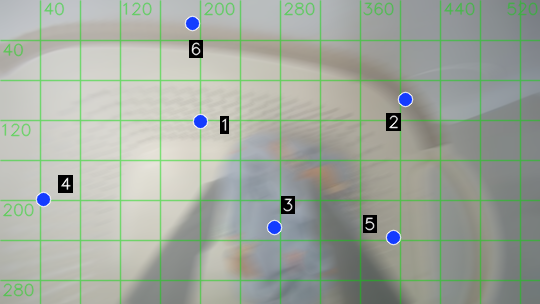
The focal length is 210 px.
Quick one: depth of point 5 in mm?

151 millimetres

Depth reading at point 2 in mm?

138 millimetres

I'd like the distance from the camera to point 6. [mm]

141 millimetres

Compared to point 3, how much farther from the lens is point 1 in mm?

64 millimetres

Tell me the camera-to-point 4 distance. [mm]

169 millimetres

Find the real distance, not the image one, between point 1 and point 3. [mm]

134 millimetres

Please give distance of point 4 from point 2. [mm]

293 millimetres

